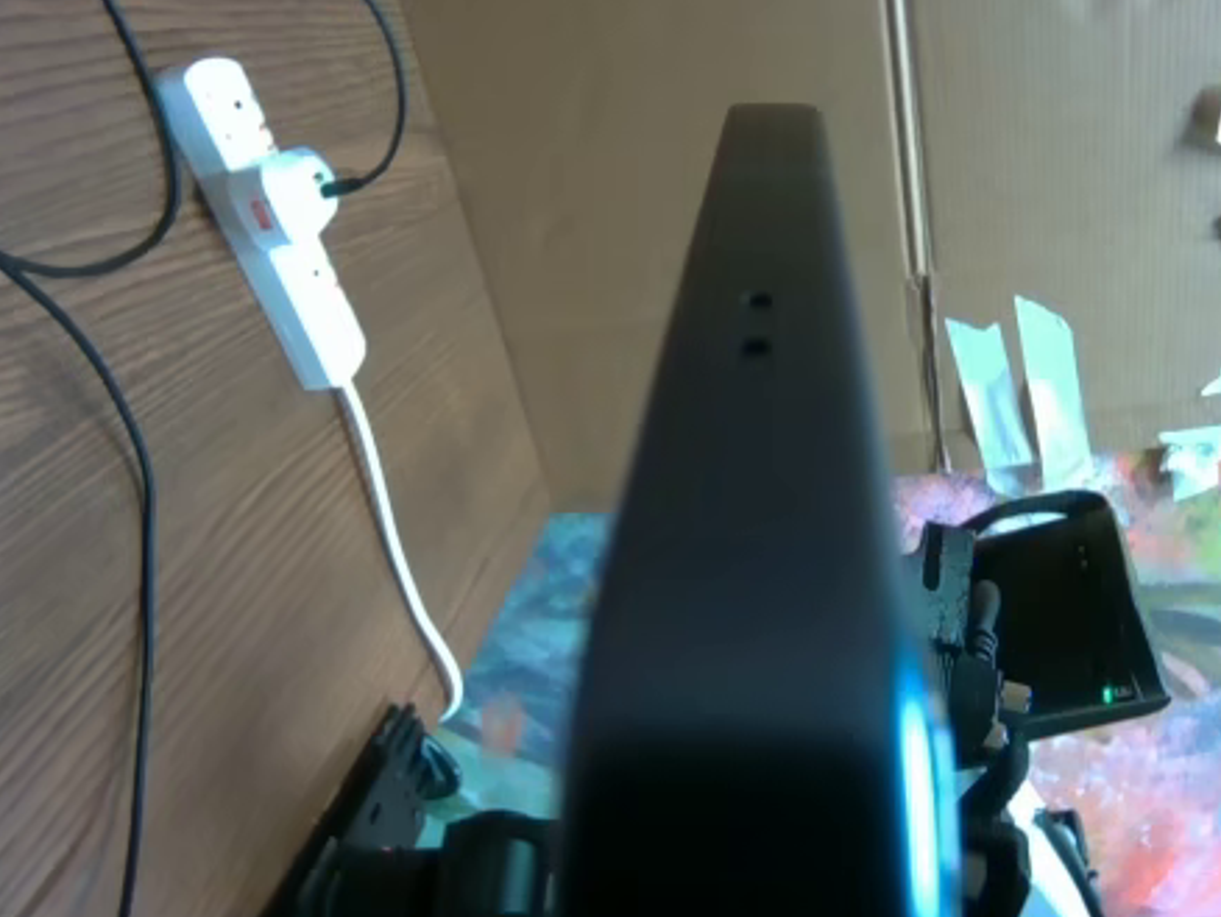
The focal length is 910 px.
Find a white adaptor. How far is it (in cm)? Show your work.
Pixel: (260, 182)
Endpoints: (231, 242), (322, 194)
Size in the image = sqrt((322 - 231)**2 + (242 - 194)**2) = 103 px
True size ~ 6.3 cm
Depth = focal length * true size / size in the image = 910 * 6.3 / 103 = 55.7 cm
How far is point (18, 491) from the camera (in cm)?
40.2
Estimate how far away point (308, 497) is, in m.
0.605
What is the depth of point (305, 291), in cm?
58.6
